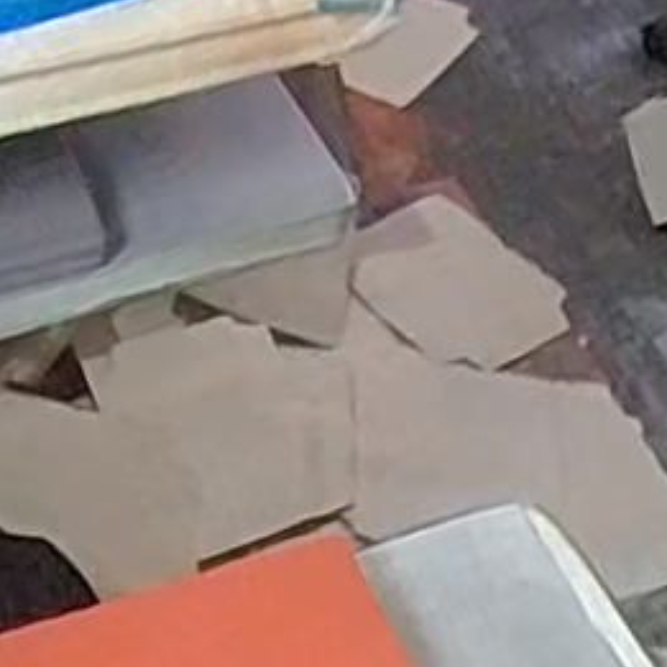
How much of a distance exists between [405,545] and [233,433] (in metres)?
1.12

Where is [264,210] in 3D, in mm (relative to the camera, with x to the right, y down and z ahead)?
(-27, -49, 575)

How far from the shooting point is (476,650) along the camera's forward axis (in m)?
0.45

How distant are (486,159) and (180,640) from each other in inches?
66.28

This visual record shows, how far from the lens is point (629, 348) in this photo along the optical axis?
180.6cm

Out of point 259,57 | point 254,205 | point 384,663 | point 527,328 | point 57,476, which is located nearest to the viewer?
point 384,663

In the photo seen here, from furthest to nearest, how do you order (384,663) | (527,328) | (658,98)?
(658,98) → (527,328) → (384,663)

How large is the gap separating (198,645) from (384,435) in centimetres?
121.0

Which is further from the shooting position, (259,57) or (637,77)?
(637,77)

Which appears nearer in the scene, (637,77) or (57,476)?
(57,476)

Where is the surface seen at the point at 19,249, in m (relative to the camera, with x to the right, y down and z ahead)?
(-0.119, -0.032, 0.538)

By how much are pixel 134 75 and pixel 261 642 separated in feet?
0.61

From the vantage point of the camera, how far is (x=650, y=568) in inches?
61.56

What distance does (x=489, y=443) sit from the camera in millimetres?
1665

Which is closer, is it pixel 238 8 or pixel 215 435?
pixel 238 8

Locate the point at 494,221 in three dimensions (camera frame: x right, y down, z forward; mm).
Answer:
(216, -153, 1971)

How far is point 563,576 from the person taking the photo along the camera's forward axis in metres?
0.47

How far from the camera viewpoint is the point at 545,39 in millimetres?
2307

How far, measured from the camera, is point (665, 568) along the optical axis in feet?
5.13

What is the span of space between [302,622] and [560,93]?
1842 millimetres

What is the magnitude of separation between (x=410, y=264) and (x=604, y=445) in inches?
13.26

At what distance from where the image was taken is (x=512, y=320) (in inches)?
71.87

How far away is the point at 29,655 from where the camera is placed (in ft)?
1.36
